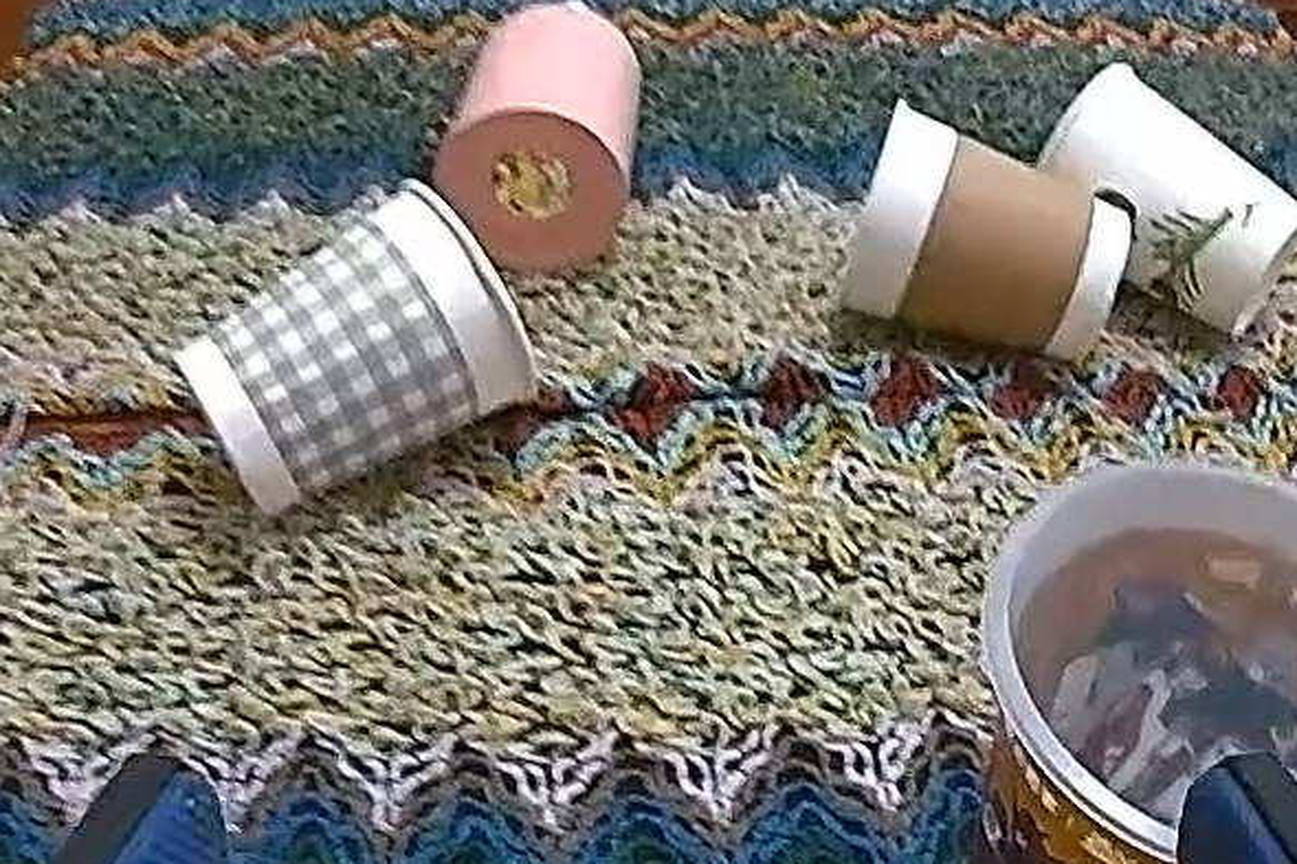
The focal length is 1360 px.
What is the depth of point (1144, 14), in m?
0.666
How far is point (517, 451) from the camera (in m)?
0.398
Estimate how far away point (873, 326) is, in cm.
44.7
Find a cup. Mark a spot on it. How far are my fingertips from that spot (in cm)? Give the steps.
Where the fingertips would meet: pixel (689, 761), depth ≈ 13.1 cm
Cup: pixel (383, 341), depth ≈ 34.8 cm
Forward = object depth - fingertip depth = 34.8 - 13.1 = 21.7 cm
Right of the fingertips ≈ -8.0 cm
Down from the fingertips ≈ -5.2 cm
Total distance = √(forward² + right² + down²) = √(21.7² + (-8.0)² + (-5.2)²) = 23.7 cm
